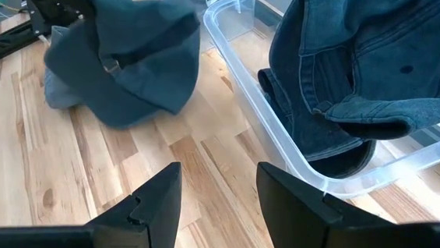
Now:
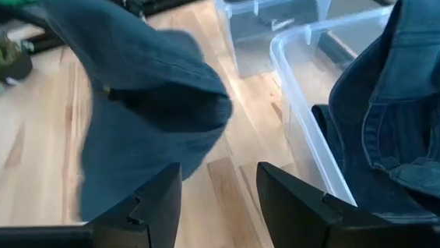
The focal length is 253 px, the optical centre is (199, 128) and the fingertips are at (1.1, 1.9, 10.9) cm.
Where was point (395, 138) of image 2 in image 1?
[327, 84]
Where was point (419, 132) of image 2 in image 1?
[344, 74]
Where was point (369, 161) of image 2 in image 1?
[309, 108]
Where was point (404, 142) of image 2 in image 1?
[334, 85]
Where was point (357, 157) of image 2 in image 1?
[301, 109]
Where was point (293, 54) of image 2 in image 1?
[229, 25]
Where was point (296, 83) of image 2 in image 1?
[234, 53]
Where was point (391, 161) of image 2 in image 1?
[326, 104]
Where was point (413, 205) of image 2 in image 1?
[344, 136]
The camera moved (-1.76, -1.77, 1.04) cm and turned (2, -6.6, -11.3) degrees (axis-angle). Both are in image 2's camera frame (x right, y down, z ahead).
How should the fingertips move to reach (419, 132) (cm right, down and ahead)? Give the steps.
Match in image 1: (344, 74)
Lens distortion: small
Without the rotation = (344, 74) rotated by (-2, 6.6, 11.3) degrees = (392, 114)
Shift in x = 392 − 419 = -27 px
Pixels from centre = 392 − 199 = 193 px
Depth = (focal length × move right − pixels from centre × move ahead) / shift = (253 × (-1.76) − 193 × 1.04) / (-27) = (-445.28 − 200.72) / (-27) = -646 / (-27) = 23.9 cm
Right of the camera ≈ 21.0 cm
Down from the camera ≈ 0.4 cm
Offset = (right, down, depth) − fingertips = (21.0, 0.4, 23.9) − (1.1, 1.9, 10.9) = (19.9, -1.5, 13.0) cm
Is that point where the fingertips would close? no
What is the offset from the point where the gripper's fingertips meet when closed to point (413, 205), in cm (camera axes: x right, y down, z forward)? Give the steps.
Match in image 1: (344, 136)
Lens distortion: small
Without the rotation = (344, 136) rotated by (-2, 6.6, 11.3) degrees = (380, 179)
Shift in x = 380 − 413 = -33 px
Pixels from centre = 380 − 199 = 181 px
Depth = (focal length × move right − pixels from centre × move ahead) / shift = (253 × (-1.76) − 181 × 1.04) / (-33) = (-445.28 − 188.24) / (-33) = -633.52 / (-33) = 19.2 cm
Right of the camera ≈ 16.4 cm
Down from the camera ≈ 5.9 cm
Offset = (right, down, depth) − fingertips = (16.4, 5.9, 19.2) − (1.1, 1.9, 10.9) = (15.3, 4.0, 8.3) cm
Is that point where the fingertips would close? no
